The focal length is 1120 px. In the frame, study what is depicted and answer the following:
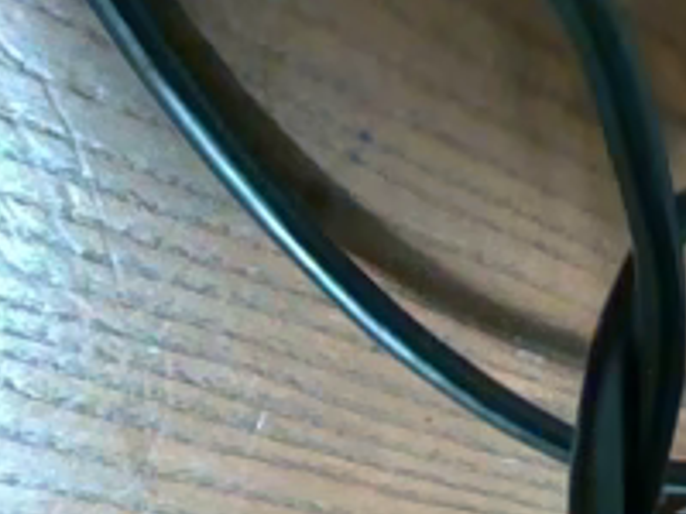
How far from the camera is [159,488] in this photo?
0.138 metres

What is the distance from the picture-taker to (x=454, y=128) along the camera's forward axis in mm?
119

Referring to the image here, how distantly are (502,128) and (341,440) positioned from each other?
4.5cm

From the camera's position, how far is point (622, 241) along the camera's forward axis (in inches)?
5.23

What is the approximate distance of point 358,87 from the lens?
115 mm

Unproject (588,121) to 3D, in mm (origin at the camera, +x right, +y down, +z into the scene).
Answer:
(27, -15, 122)

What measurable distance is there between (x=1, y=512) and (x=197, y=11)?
0.204ft

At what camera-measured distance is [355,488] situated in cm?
14.5

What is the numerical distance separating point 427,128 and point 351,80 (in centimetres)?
1.0

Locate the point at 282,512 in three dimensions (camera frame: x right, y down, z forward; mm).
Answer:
(-7, 32, 145)

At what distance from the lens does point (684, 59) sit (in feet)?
0.395

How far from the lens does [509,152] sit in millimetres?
122

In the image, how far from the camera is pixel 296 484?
0.143m

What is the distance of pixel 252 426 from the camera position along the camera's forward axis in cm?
13.6

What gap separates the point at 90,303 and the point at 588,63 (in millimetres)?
56

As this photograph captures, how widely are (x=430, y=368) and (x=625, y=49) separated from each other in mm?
44

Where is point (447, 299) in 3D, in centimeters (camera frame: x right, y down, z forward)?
(1.3, 0.5, 13.2)
